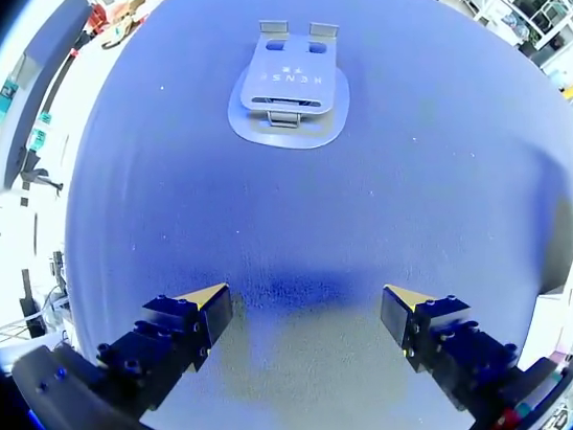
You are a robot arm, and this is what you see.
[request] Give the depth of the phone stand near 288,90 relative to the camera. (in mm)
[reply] 118
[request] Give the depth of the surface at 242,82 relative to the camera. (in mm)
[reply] 141
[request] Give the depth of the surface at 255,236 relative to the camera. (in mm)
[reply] 129
